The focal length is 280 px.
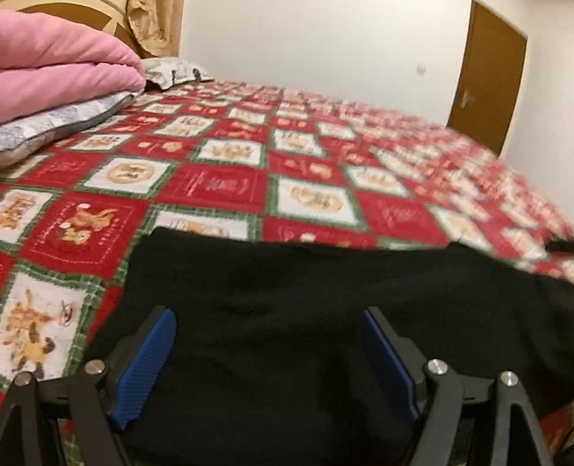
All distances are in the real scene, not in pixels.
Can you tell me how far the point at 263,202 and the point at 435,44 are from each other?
8.925 feet

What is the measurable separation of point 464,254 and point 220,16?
244.3 centimetres

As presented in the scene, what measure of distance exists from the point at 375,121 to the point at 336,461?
38.67 inches

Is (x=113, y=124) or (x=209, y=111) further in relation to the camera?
(x=209, y=111)

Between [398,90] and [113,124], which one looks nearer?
[113,124]

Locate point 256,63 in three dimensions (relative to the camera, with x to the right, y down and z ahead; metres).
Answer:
(-0.223, -1.407, 1.990)

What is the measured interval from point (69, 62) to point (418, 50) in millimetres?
2618

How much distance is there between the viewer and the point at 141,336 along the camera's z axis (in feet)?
0.260

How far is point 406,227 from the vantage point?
0.264 m

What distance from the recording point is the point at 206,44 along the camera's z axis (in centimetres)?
186.2

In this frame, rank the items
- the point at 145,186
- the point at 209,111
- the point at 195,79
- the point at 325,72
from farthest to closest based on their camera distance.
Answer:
the point at 325,72, the point at 195,79, the point at 209,111, the point at 145,186

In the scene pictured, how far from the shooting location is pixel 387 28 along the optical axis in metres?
1.808

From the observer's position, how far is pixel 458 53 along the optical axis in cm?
186.3

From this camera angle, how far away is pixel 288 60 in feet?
6.526

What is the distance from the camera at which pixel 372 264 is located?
179 millimetres

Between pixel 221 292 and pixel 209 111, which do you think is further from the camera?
pixel 209 111

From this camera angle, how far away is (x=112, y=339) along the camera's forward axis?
0.323 feet

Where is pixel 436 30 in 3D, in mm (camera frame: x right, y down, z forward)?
(1418, -1837, 1765)

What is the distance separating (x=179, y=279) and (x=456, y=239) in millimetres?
279

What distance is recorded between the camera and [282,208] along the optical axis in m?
0.245

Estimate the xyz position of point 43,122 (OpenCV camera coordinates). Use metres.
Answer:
(-0.338, -0.159, 0.257)

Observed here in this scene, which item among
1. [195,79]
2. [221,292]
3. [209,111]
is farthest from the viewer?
[195,79]

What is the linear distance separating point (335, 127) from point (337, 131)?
0.170ft
